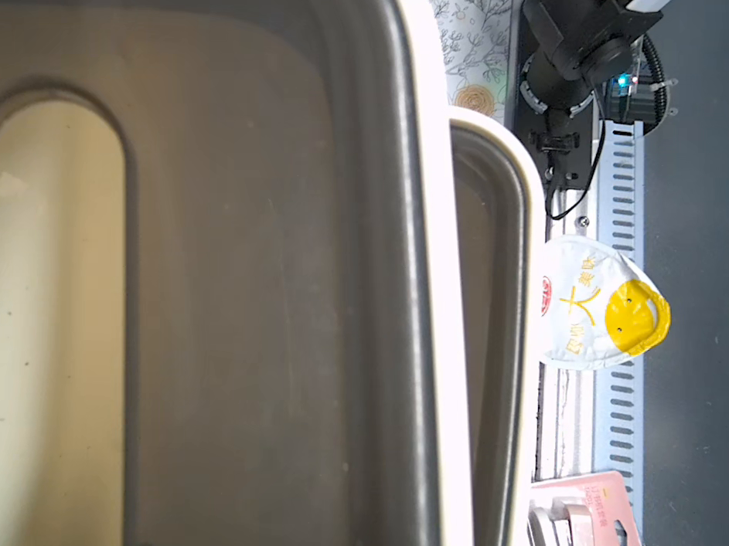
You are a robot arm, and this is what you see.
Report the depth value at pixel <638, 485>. Around 0.475 meters
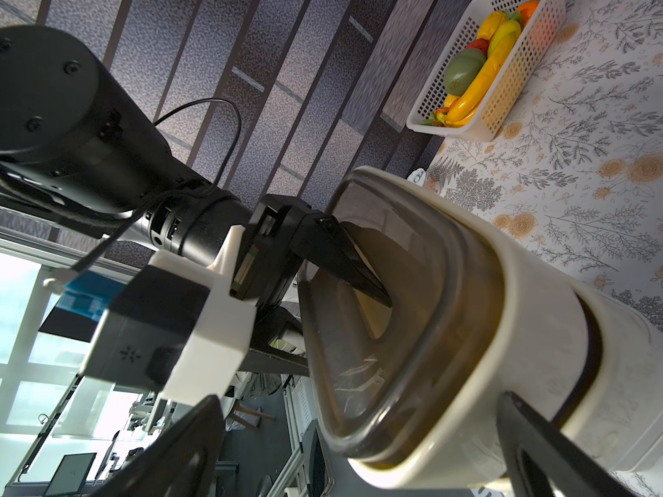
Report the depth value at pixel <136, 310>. Around 0.091 meters
